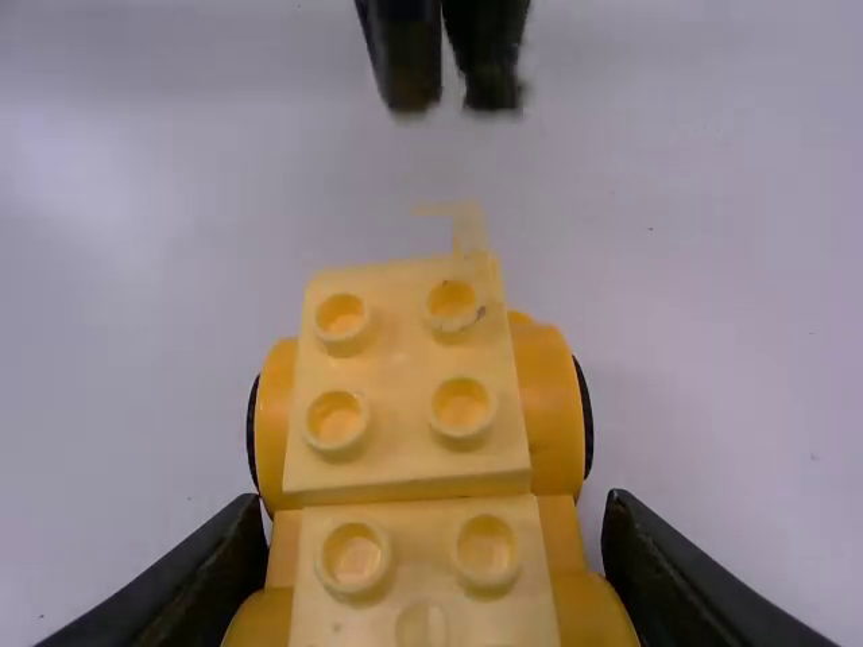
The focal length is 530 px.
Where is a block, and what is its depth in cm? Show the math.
Pixel: (441, 573)
Edge pixels: (297, 570), (548, 570)
Size in the image = 548 − 297 = 251 px
True size ≈ 3.1 cm
Depth = focal length × true size / size in the image = 530 × 3.1 / 251 = 6.5 cm
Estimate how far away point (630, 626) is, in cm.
7.2
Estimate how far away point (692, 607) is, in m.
0.062
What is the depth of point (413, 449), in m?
0.070
